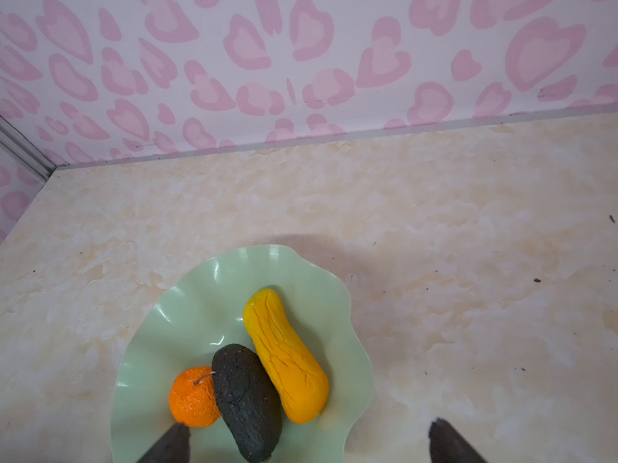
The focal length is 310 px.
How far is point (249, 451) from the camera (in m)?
0.241
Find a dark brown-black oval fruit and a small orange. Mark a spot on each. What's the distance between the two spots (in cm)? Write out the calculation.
Dark brown-black oval fruit: pixel (247, 395), depth: about 24.8 cm
Small orange: pixel (192, 404), depth: about 26.8 cm
Offset in the image plane: about 5.4 cm
Depth offset = 26.8 - 24.8 = 2.0 cm
Distance = sqrt(offset in the image plane^2 + depth offset^2) = sqrt(5.4^2 + 2.0^2) = 5.8 cm
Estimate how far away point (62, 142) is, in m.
0.613
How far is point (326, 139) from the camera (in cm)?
46.6
